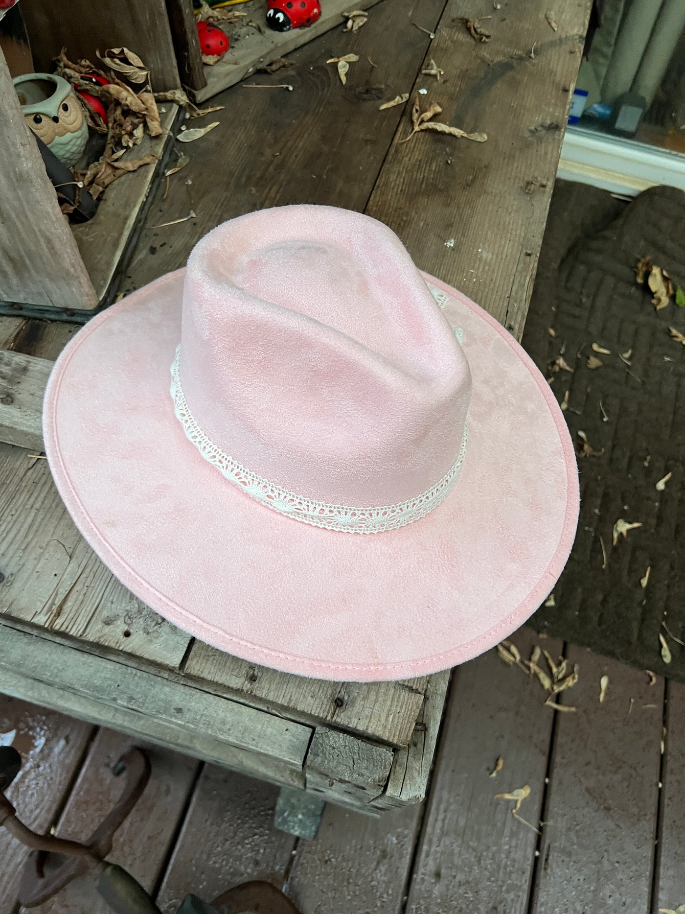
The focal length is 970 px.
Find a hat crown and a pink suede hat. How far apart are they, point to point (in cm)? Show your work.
Hat crown: at (322, 357), depth ≈ 58.4 cm
Pink suede hat: at (314, 451), depth ≈ 61.0 cm
Gap in the image plane ≈ 5.7 cm
Depth gap = 61.0 − 58.4 = 2.6 cm
Distance = √(gap in the image plane² + depth gap²) = √(5.7² + 2.6²) = 6.3 cm
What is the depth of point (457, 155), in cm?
99.0
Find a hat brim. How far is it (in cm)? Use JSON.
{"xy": [291, 559], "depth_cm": 63.9}
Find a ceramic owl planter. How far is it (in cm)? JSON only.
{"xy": [53, 114], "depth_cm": 82.8}
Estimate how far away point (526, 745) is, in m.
1.027
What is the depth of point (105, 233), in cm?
84.5
